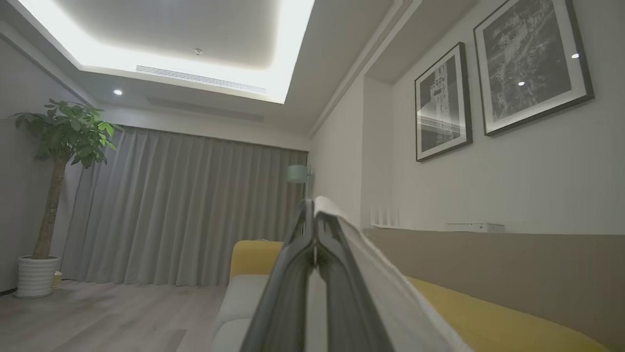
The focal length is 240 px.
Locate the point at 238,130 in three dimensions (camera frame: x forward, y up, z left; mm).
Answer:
(3567, 839, 1114)

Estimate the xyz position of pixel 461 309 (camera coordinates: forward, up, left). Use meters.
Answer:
(0.643, -0.338, -0.412)

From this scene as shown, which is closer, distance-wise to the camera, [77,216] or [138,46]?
[138,46]

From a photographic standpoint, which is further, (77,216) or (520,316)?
(77,216)

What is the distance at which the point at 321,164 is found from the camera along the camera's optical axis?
3.02 meters

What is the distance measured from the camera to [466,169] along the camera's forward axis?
1.25 meters

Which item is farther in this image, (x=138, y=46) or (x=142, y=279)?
(x=142, y=279)

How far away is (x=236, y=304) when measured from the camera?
1.51m

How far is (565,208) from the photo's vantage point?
0.82 metres

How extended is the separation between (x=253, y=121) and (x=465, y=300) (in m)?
3.40

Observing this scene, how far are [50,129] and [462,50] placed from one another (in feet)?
11.57

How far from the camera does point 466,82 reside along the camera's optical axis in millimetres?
1285

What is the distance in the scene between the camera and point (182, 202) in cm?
325.9

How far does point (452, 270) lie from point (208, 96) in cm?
311.3

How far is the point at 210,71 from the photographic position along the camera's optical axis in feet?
8.69

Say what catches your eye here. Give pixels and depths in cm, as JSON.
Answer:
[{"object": "potted plant", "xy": [59, 161], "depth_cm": 238.1}]

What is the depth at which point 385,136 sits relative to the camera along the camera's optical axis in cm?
197.1

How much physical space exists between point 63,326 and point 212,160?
7.684ft
